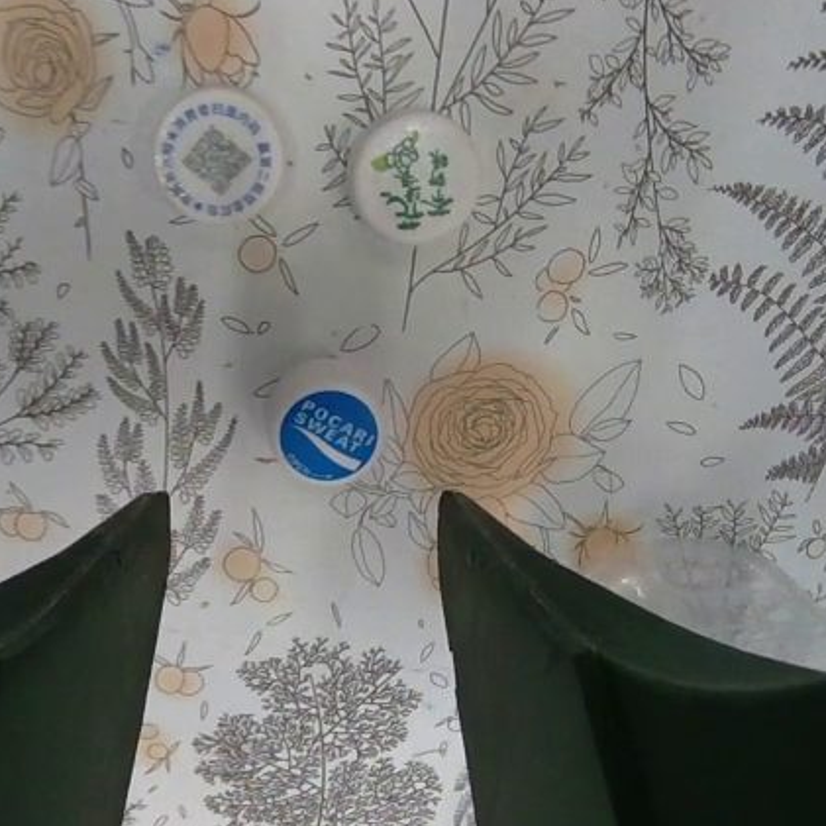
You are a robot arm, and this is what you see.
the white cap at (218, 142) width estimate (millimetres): 28
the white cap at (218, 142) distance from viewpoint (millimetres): 166
